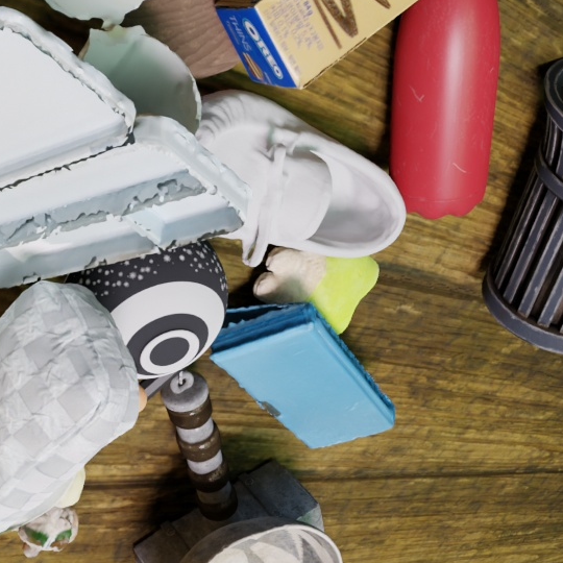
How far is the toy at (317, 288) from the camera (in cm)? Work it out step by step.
Edges: (268, 253), (366, 295)
Real size ~ 8.7 cm
Size in the image = sqrt((366 - 268)**2 + (295 - 253)**2) = 107 px
Focal length ~ 960 px
Depth = focal length * real size / size in the image = 960 * 8.7 / 107 = 78.1 cm
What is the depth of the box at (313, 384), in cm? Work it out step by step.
Edges: (238, 308), (373, 435)
Real size ~ 15.9 cm
Size in the image = sqrt((373 - 238)**2 + (435 - 308)**2) = 185 px
Depth = focal length * real size / size in the image = 960 * 15.9 / 185 = 82.5 cm
